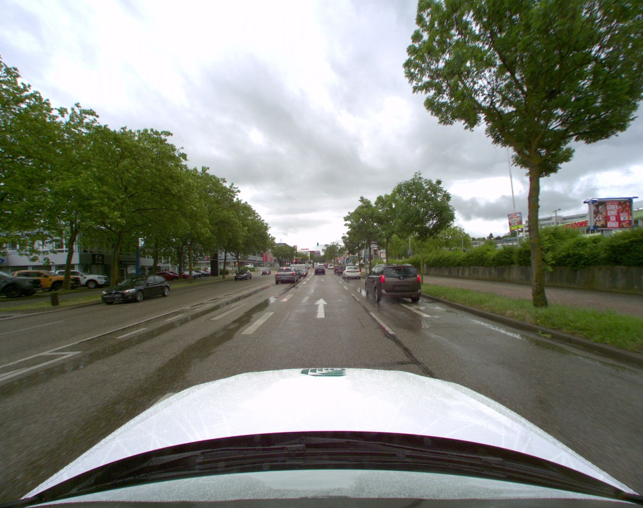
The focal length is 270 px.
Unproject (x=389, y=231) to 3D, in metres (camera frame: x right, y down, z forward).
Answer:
(5.64, -1.84, 23.12)

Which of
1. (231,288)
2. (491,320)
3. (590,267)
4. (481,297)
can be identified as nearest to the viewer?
(491,320)

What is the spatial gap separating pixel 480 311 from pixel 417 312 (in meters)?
1.86

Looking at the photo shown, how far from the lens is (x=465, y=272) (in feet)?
73.1

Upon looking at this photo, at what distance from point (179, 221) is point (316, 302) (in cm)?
1653

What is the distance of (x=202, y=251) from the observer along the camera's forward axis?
38362mm

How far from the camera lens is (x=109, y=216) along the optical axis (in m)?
14.1

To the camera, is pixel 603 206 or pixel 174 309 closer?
pixel 174 309

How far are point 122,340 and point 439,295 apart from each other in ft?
37.2

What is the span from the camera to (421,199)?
54.7 feet

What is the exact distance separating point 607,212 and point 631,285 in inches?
924

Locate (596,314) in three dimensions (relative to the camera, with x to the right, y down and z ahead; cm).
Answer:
(578, 127, 578)

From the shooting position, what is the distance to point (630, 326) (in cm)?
487

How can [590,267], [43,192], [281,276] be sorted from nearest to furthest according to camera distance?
[590,267] < [43,192] < [281,276]

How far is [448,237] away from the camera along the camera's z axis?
243 ft

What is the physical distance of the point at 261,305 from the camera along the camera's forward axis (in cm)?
1067

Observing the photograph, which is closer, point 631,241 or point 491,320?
point 491,320

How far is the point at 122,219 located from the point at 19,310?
6.85 metres

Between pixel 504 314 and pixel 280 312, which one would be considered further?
pixel 280 312

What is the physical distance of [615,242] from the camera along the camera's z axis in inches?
408

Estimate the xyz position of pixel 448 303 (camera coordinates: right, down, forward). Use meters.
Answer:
(4.94, 1.90, 10.62)

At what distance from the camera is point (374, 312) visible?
8.90 m

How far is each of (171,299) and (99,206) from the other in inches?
233
